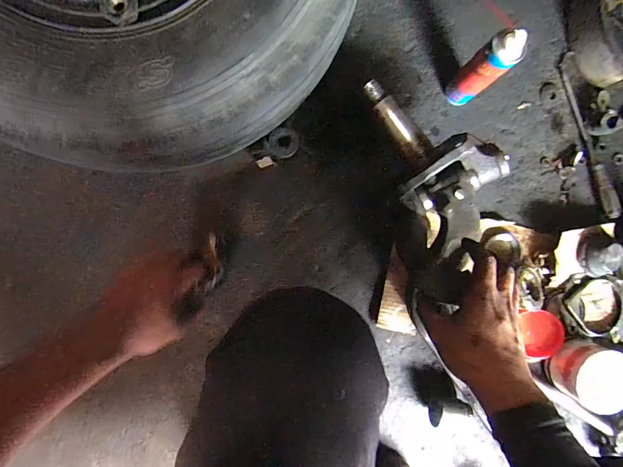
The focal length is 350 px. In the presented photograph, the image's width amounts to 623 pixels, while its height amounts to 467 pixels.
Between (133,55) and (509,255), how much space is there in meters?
0.670

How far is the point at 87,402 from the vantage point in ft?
2.008

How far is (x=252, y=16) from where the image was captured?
17.66 inches

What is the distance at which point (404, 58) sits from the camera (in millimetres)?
663

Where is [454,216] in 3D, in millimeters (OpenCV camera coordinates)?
(223, -27, 545)

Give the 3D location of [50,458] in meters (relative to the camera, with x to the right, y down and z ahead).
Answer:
(-0.457, 0.394, 0.612)

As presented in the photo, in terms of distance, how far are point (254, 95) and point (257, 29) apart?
0.262 ft

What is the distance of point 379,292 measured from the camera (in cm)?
65.2

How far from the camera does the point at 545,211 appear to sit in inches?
26.36

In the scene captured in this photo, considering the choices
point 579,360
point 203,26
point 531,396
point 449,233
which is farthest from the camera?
point 579,360

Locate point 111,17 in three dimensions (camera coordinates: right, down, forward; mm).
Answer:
(-254, -275, 445)

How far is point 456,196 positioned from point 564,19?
42.7 centimetres

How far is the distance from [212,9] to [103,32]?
0.142 m

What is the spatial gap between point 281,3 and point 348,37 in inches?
9.21

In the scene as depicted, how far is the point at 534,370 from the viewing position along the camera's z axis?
2.210 ft

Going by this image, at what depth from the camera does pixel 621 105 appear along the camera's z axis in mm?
687

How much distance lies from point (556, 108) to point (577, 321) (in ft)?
1.338

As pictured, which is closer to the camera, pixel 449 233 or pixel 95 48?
pixel 95 48

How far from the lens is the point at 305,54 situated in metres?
0.477

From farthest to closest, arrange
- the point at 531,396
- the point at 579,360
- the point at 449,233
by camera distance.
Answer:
the point at 579,360, the point at 449,233, the point at 531,396

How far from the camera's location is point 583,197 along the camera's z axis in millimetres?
671

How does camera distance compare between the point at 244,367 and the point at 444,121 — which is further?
the point at 444,121
